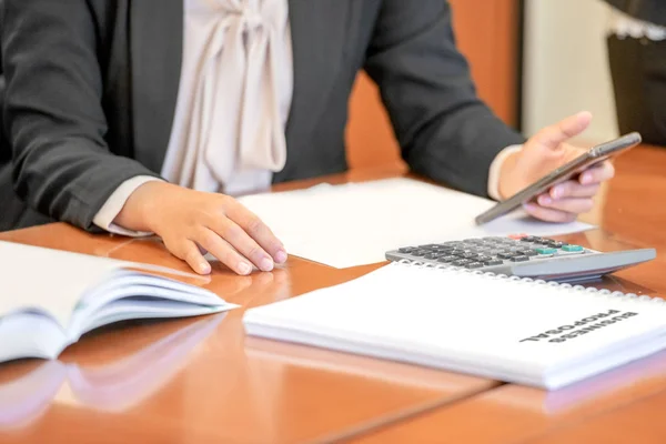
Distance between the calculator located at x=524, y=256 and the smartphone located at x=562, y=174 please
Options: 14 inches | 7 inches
7 inches
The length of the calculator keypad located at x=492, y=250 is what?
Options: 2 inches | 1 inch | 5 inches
5 inches
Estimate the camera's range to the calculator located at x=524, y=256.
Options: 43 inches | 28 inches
43 inches
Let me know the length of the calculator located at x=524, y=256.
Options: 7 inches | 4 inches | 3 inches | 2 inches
7 inches
